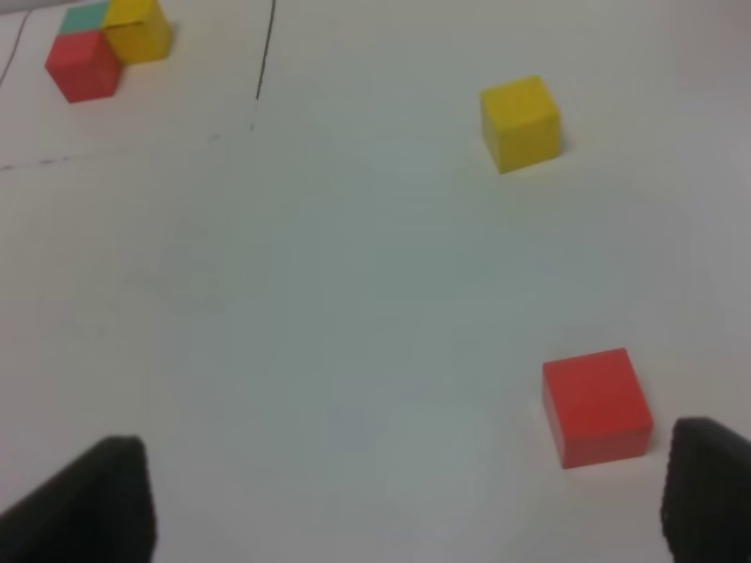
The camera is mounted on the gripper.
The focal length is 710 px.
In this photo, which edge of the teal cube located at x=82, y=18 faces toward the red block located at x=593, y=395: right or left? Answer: right
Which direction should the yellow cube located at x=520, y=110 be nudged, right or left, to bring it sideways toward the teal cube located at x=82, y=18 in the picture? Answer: left
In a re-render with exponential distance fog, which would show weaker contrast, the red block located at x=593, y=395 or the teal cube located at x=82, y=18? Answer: the teal cube
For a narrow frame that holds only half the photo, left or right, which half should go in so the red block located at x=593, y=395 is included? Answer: right
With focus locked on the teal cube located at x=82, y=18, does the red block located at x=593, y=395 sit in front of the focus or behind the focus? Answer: in front of the focus
